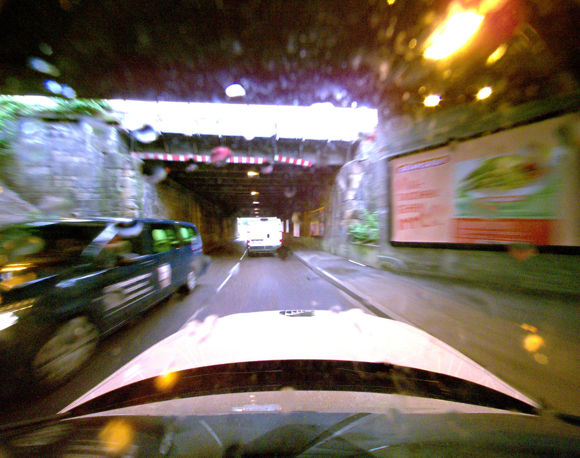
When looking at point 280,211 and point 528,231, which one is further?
point 280,211

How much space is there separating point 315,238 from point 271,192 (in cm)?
549

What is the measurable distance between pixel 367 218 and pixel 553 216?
4.71 metres

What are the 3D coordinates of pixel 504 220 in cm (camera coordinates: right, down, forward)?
(479, -16, 496)

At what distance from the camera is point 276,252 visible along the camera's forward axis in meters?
12.2

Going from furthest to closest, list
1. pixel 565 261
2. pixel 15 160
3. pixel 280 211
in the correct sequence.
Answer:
pixel 280 211 > pixel 15 160 > pixel 565 261

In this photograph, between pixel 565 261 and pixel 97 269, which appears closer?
pixel 97 269

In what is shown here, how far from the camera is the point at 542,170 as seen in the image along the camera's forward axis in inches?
179

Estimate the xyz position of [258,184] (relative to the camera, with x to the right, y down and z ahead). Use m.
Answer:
(-2.41, -2.85, 14.63)

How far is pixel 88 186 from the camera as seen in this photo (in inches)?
325

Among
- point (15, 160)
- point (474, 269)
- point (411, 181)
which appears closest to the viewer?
point (474, 269)

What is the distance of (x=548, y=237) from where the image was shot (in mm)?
4480

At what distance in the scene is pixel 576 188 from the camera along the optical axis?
4169 mm

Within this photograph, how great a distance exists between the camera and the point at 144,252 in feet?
12.4

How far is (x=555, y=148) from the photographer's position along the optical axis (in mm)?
4412

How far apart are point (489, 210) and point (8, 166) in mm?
15270

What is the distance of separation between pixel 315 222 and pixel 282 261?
5.16 m

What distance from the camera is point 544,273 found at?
455cm

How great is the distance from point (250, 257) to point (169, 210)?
5000 millimetres

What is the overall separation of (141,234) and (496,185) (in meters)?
7.57

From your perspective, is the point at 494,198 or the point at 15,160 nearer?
the point at 494,198

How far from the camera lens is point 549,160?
4.44m

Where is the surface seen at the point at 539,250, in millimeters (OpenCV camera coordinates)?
(5116, 466, 4528)
